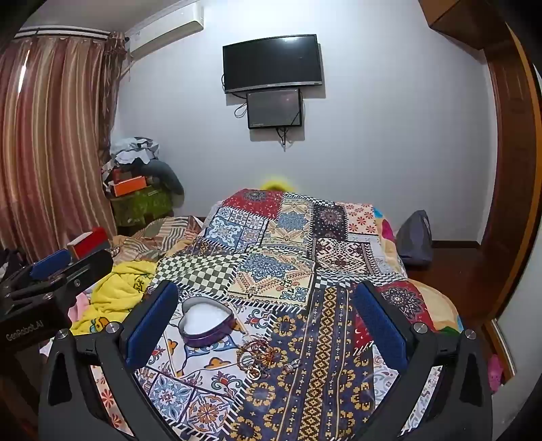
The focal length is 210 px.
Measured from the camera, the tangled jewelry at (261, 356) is 11in away.
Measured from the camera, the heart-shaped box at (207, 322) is 13in away.
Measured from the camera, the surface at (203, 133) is 61in away.
